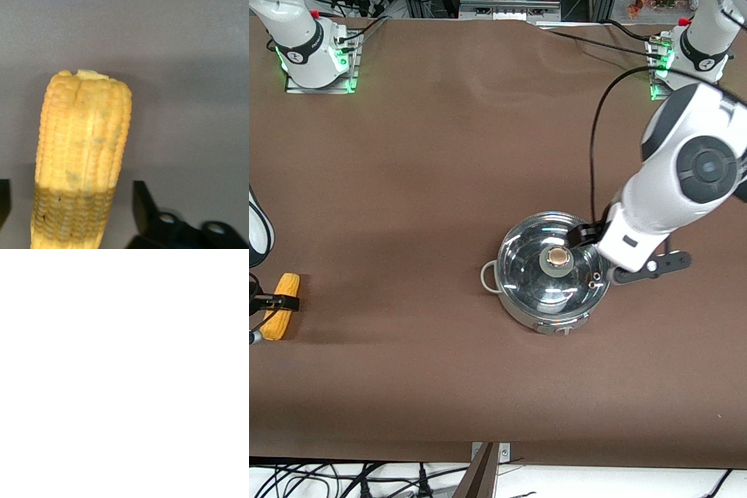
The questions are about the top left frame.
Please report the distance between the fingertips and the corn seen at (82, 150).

Right now, the corn seen at (82, 150) is 5.4 centimetres from the gripper tips.

